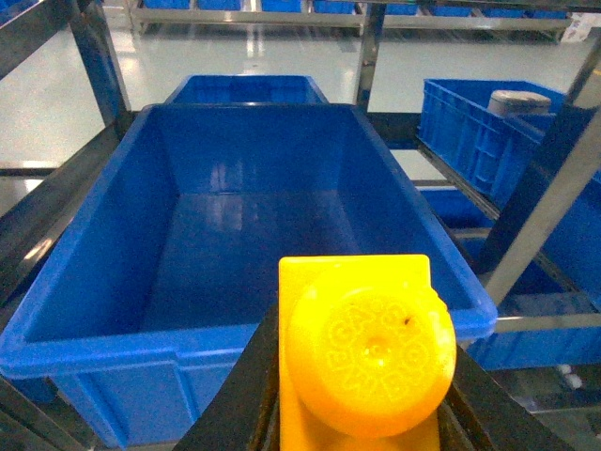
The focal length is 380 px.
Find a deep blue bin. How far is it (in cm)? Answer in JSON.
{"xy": [151, 295], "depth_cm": 52.7}
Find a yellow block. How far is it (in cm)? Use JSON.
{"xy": [368, 334], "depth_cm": 6.6}
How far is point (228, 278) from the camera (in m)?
0.564
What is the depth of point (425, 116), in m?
1.070
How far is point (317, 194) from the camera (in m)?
0.737
